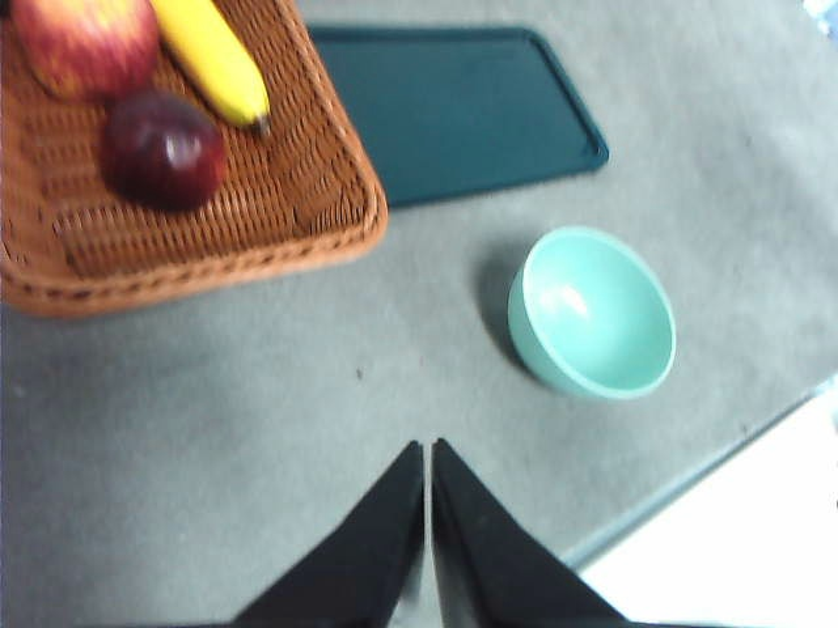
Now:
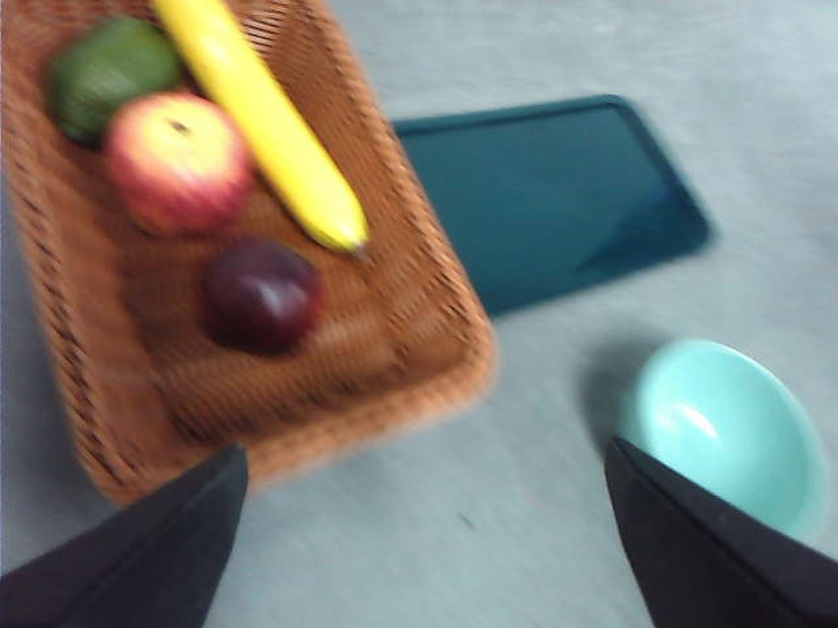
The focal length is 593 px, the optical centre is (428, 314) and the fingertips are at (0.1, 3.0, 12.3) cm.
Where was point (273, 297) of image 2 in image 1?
[171, 143]
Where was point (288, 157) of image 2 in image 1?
[195, 30]
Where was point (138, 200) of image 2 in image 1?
[44, 55]
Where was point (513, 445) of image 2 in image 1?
[409, 316]
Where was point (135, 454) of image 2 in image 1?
[28, 266]
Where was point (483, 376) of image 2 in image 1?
[375, 235]
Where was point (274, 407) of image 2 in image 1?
[170, 256]
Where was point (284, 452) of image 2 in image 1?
[178, 281]
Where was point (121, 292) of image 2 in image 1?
[25, 144]
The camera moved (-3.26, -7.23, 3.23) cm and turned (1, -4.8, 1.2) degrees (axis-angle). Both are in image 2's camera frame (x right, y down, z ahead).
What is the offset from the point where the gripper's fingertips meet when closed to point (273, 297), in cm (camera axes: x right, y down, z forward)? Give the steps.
In image 1: (171, 143)
Lens distortion: small
Corrected for the turn = (171, 143) rotated by (-1, 4.8, -1.2) degrees = (226, 164)
Parallax in y = 164 - 297 = -133 px
Pixels from centre = 164 - 314 = -150 px
Depth = (focal length · move down - pixels from centre · move ahead) / parallax = (593 · (-7.23) - (-150) · 3.23) / (-133) = (-4287.39 - (-484.5)) / (-133) = -3802.89 / (-133) = 28.6 cm
Right of the camera = (x - centre x) · depth / focal length = (273 - 428) · 28.6 / 593 = -7.5 cm
Down from the camera = (y - centre y) · depth / focal length = (297 - 314) · 28.6 / 593 = -0.8 cm
Offset = (right, down, depth) - fingertips = (-7.5, -0.8, 28.6) - (0.1, 3.0, 12.3) = (-7.6, -3.8, 16.3) cm
Is that point where the fingertips would close? no
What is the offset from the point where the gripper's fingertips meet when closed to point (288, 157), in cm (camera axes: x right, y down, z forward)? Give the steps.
In image 1: (195, 30)
Lens distortion: small
Corrected for the turn = (195, 30) rotated by (-1, 4.8, -1.2) degrees = (247, 55)
Parallax in y = 55 - 157 = -102 px
Pixels from centre = 55 - 314 = -259 px
Depth = (focal length · move down - pixels from centre · move ahead) / parallax = (593 · (-7.23) - (-259) · 3.23) / (-102) = (-4287.39 - (-836.57)) / (-102) = -3450.82 / (-102) = 33.8 cm
Right of the camera = (x - centre x) · depth / focal length = (288 - 428) · 33.8 / 593 = -8.0 cm
Down from the camera = (y - centre y) · depth / focal length = (157 - 314) · 33.8 / 593 = -8.9 cm
Offset = (right, down, depth) - fingertips = (-8.0, -8.9, 33.8) - (0.1, 3.0, 12.3) = (-8.1, -11.9, 21.5) cm
Is that point where the fingertips would close? no
